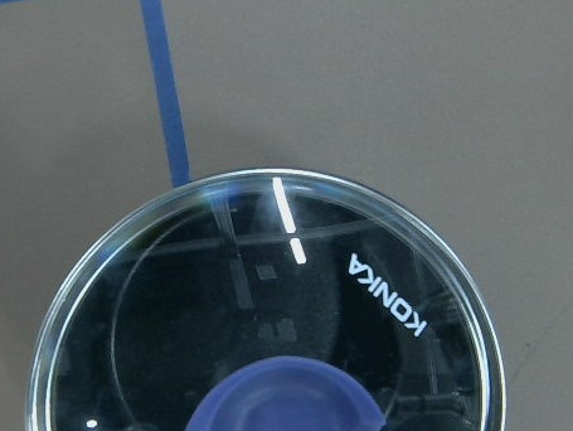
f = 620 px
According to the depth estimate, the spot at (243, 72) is 0.313 metres from the camera.
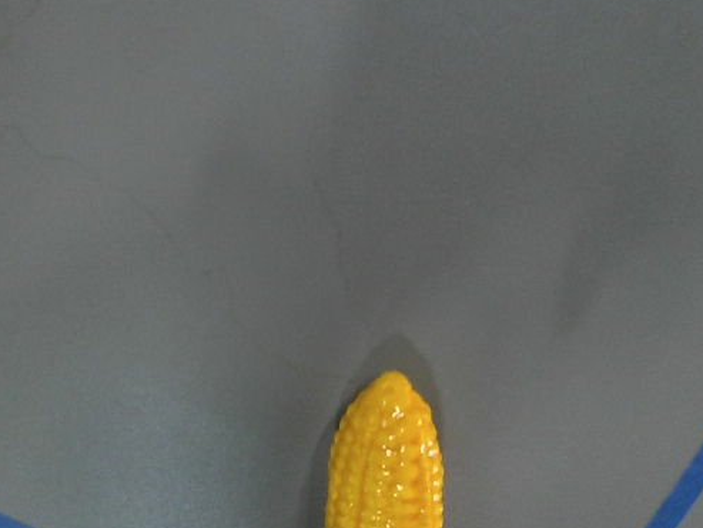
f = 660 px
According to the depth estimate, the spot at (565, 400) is 0.234 metres from the camera.
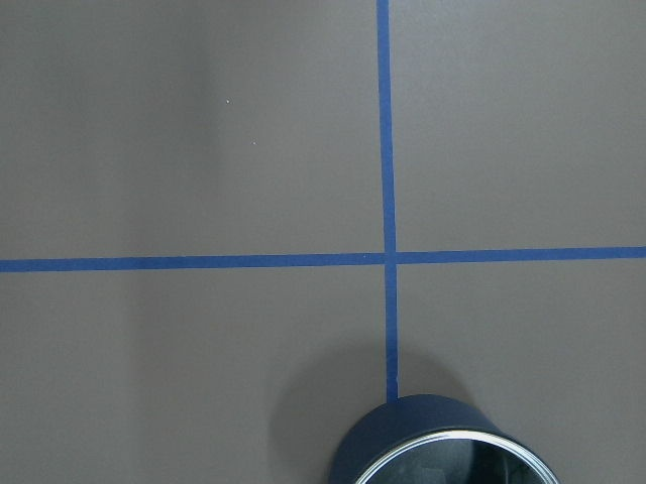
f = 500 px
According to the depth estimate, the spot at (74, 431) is 0.401 metres from the camera.
